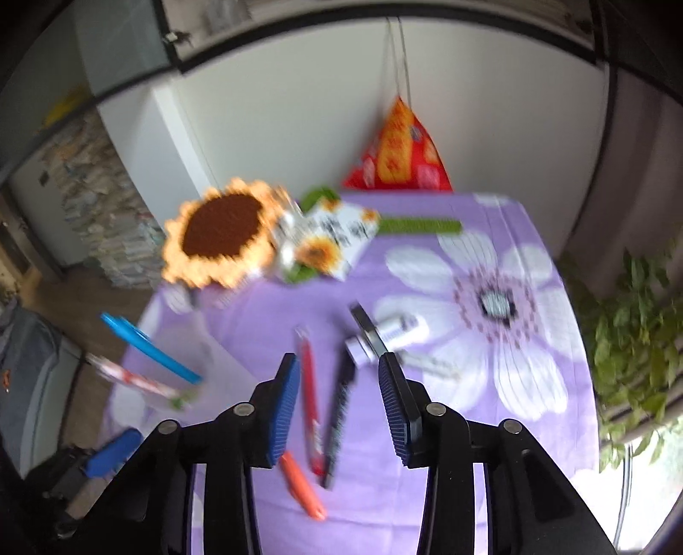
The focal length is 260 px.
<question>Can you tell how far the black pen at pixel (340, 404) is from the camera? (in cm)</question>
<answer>The z-distance from the camera to the black pen at pixel (340, 404) is 21.5 centimetres.</answer>
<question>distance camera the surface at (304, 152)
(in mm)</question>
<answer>The depth of the surface at (304, 152) is 553 millimetres.</answer>
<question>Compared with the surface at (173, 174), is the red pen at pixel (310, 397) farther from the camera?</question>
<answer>No.</answer>
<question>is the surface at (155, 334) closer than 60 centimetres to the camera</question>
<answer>Yes.</answer>
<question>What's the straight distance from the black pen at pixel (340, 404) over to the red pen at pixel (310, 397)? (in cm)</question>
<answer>As the crow flies, the black pen at pixel (340, 404) to the red pen at pixel (310, 397) is 2.7 centimetres.</answer>
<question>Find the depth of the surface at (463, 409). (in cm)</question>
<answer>The distance from the camera to the surface at (463, 409) is 19.3 centimetres.</answer>
